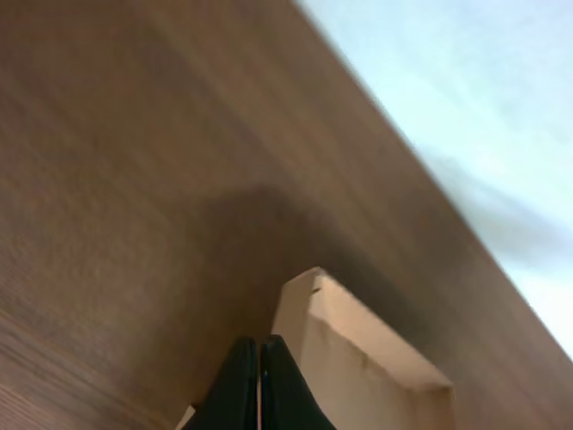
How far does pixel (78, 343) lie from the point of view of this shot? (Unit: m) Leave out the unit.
0.280
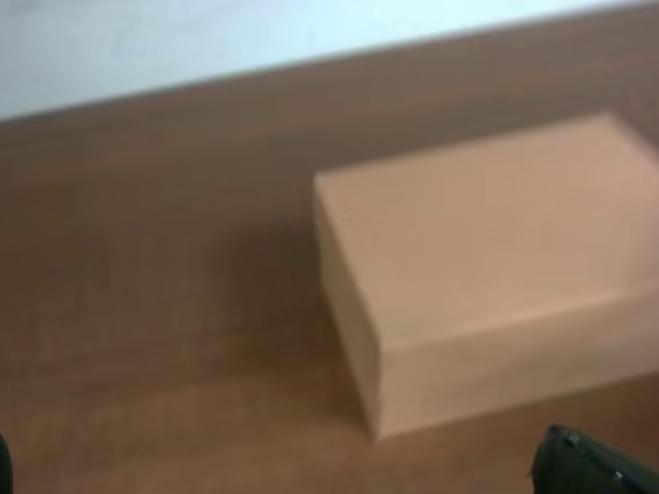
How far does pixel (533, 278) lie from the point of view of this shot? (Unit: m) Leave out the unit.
0.268
